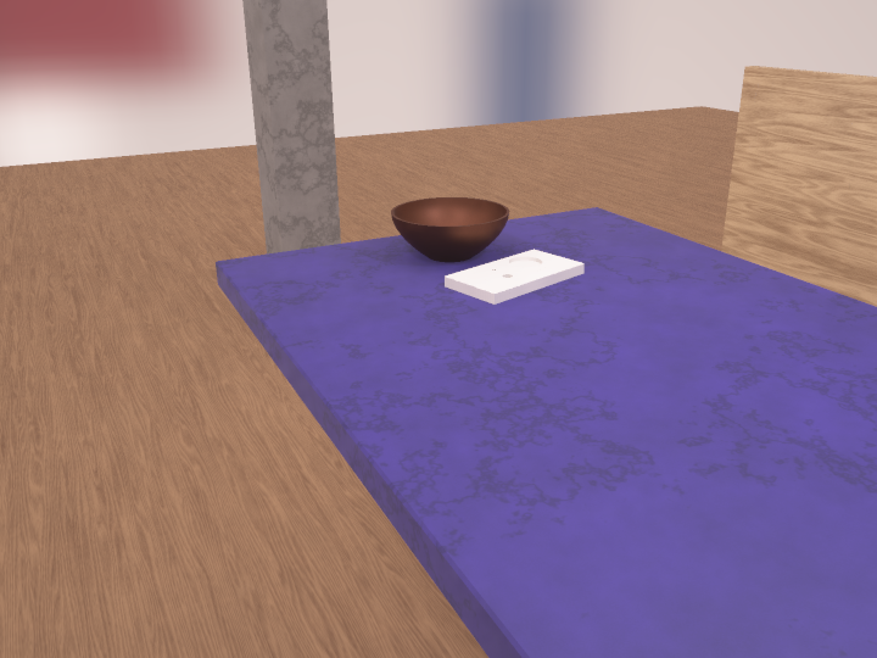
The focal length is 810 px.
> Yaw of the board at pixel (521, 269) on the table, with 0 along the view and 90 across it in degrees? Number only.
48
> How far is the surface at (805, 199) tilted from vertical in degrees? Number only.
0
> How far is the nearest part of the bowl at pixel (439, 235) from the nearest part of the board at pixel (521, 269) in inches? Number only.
1.0
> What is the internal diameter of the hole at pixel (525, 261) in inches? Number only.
1.4
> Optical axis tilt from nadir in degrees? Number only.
68
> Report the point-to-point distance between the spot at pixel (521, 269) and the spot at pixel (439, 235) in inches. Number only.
3.7
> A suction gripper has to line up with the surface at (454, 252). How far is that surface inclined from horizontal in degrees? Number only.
44
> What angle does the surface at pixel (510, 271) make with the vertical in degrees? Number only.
88
